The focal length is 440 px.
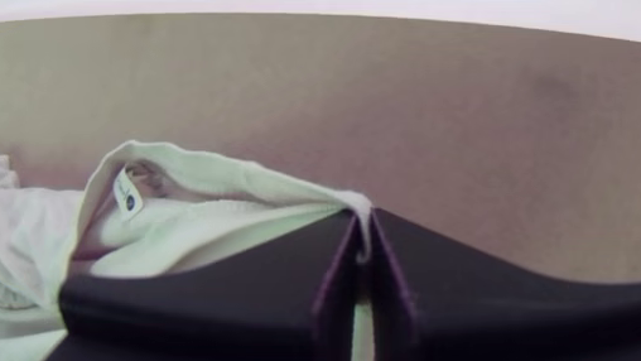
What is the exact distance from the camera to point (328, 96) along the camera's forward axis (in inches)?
10.13

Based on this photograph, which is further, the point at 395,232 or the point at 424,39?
the point at 424,39

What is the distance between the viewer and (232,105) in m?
0.27

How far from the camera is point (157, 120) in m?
0.28

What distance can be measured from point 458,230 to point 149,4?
285 millimetres

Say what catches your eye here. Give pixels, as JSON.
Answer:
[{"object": "small label", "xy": [128, 193]}]

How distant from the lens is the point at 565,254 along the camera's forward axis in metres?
0.20

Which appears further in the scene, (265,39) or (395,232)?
(265,39)

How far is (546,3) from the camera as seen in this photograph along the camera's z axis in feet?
0.79

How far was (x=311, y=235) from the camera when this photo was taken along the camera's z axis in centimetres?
8.4

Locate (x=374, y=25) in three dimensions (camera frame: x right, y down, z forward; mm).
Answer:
(34, -98, 263)

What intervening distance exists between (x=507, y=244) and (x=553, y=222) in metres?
0.03

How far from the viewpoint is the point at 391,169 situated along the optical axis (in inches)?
9.39

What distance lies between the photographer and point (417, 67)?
0.25 meters

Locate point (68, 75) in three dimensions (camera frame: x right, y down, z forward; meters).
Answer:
(-0.214, -0.078, 0.313)

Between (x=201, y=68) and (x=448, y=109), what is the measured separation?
6.52 inches

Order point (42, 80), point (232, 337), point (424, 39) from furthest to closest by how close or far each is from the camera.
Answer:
1. point (42, 80)
2. point (424, 39)
3. point (232, 337)

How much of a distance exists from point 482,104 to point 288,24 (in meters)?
0.14
